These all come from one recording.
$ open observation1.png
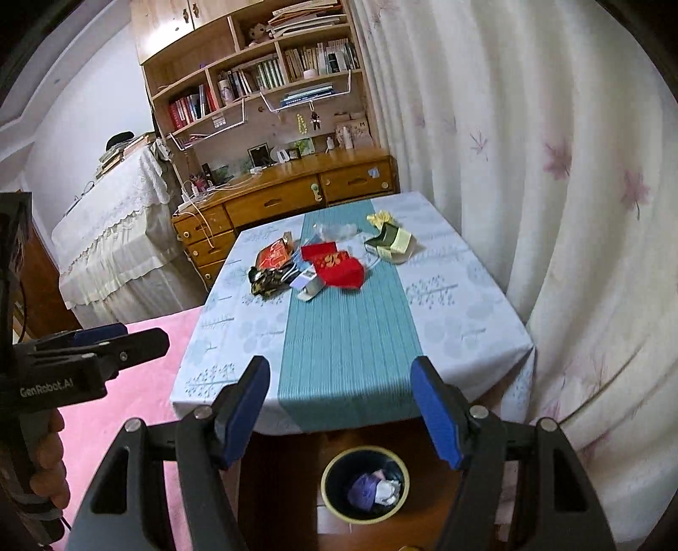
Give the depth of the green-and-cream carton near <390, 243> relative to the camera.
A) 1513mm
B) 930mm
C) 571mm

C) 571mm

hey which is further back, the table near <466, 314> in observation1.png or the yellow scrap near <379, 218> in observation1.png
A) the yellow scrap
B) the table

A) the yellow scrap

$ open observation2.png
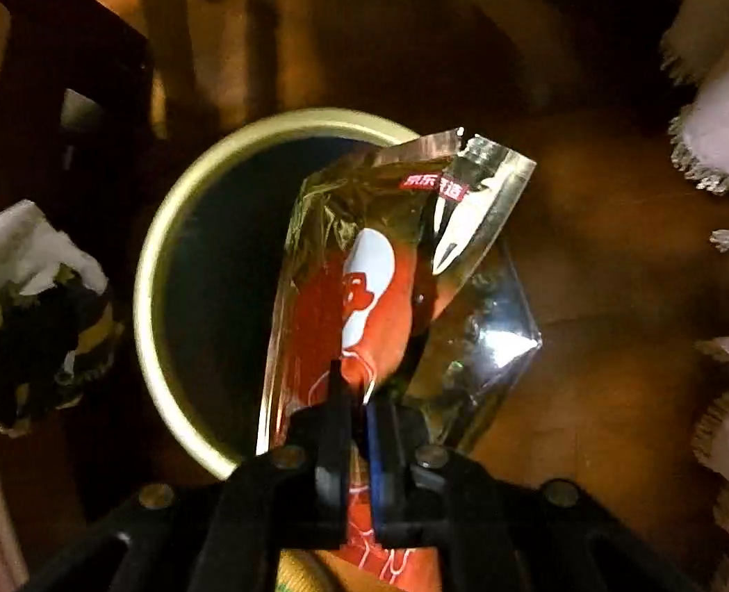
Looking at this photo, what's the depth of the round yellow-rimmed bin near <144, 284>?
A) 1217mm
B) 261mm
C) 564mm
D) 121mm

B) 261mm

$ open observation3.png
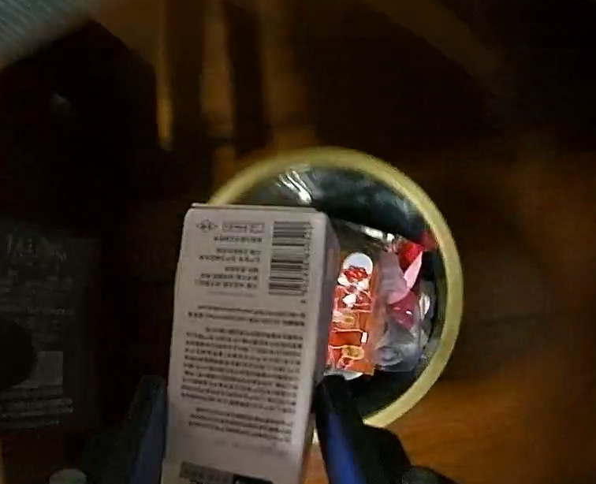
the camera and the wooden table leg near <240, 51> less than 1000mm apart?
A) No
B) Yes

B) Yes

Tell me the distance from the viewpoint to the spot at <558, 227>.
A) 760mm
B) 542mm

B) 542mm

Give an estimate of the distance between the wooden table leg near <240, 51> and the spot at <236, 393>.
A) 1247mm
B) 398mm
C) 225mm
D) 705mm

D) 705mm

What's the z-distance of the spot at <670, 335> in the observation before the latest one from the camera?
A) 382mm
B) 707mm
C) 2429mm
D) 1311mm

A) 382mm

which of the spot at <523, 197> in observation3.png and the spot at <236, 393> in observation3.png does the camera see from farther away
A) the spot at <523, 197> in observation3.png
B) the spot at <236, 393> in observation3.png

A) the spot at <523, 197> in observation3.png

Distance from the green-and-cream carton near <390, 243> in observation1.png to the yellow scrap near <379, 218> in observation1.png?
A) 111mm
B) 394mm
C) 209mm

A) 111mm

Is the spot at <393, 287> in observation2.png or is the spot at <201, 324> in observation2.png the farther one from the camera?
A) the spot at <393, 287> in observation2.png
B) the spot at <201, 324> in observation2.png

B) the spot at <201, 324> in observation2.png

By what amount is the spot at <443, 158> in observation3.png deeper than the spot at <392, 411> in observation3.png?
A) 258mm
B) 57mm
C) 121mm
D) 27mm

A) 258mm

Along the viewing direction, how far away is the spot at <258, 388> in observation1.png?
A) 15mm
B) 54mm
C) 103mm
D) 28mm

C) 103mm

